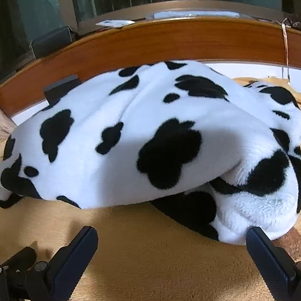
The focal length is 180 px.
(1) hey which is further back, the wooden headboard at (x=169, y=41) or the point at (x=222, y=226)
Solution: the wooden headboard at (x=169, y=41)
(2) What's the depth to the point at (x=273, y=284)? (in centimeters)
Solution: 5.2 cm
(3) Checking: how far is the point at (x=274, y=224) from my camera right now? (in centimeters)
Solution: 8.3 cm
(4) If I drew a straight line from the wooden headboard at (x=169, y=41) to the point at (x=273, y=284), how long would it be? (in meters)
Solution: 0.423 m
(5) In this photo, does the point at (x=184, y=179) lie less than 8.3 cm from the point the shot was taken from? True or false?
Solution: false
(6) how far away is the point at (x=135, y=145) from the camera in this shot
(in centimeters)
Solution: 14.3 cm
